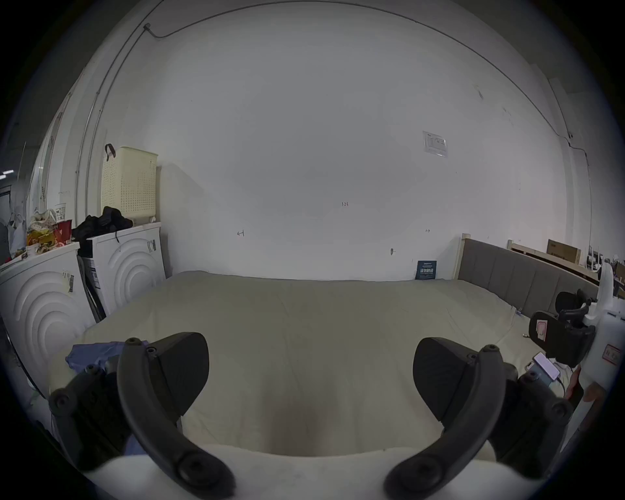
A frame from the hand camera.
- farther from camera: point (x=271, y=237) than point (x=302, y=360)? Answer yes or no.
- Yes.
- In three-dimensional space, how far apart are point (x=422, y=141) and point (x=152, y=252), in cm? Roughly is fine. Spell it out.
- One hundred ninety-four centimetres.
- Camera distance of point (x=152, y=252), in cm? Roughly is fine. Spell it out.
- Eighty-nine centimetres.
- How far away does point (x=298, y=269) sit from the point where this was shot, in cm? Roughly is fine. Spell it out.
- One hundred sixteen centimetres.
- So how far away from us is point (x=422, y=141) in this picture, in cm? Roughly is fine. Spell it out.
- Ninety-seven centimetres.
